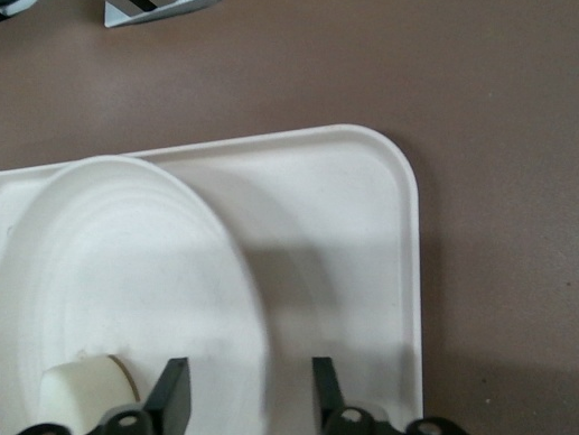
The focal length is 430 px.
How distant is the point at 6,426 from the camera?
229 millimetres

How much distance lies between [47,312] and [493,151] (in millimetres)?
245

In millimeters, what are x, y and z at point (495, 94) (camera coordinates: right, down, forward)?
(84, -50, 179)

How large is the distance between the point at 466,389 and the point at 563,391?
1.31 inches

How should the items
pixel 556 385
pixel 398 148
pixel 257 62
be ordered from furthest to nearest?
pixel 257 62
pixel 398 148
pixel 556 385

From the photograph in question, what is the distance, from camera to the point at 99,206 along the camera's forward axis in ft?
0.746

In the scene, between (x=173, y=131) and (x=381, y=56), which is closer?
(x=381, y=56)

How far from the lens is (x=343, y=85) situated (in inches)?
8.10

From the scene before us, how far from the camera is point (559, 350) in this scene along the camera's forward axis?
0.162 m

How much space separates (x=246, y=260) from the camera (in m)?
0.207

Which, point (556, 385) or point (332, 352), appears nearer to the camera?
point (556, 385)

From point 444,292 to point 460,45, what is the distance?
10.5cm

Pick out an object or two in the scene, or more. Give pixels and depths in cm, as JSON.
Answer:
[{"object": "bun", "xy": [85, 394], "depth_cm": 19.7}, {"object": "tray", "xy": [353, 231], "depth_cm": 19.4}]

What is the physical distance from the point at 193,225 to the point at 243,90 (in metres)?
0.076

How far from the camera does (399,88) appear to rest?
0.640ft

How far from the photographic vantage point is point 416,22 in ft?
0.638

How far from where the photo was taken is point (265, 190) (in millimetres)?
214

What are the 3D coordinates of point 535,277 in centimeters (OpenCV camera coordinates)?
(9.4, 2.3, 16.7)
